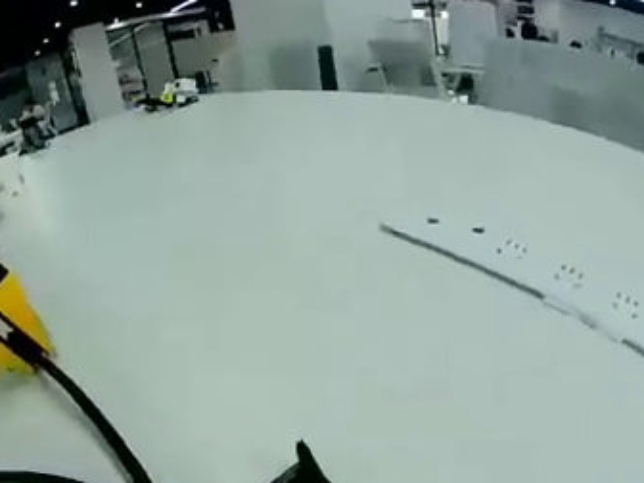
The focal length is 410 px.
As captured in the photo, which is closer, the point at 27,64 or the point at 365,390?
the point at 365,390

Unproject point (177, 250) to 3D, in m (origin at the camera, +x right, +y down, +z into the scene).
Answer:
(-0.107, 0.005, 0.287)

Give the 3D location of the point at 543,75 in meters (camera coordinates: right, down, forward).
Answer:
(0.509, -0.391, 0.761)

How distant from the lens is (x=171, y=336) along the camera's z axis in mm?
197

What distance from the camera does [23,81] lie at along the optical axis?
4643 mm

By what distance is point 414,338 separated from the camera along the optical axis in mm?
187

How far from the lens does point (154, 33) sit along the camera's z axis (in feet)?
18.313

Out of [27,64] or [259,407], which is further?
[27,64]

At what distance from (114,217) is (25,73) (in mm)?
6504

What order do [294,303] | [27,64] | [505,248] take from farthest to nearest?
[27,64] > [505,248] > [294,303]

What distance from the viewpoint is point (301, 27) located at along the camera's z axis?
2.624 metres

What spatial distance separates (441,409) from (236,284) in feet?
0.462

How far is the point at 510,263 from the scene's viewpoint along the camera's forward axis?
0.239m

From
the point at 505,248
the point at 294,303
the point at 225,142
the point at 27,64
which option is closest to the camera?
the point at 294,303

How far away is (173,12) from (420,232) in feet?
22.644

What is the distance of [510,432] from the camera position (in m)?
0.135

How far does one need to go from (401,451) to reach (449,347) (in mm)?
62

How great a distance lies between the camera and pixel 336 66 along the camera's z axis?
102.76 inches

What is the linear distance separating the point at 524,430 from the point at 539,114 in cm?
86.3

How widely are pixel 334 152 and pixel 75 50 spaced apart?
6510 millimetres

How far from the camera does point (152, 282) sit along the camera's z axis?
0.248 metres

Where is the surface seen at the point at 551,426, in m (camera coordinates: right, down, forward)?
(0.098, 0.068, 0.134)

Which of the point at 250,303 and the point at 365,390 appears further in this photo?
the point at 250,303
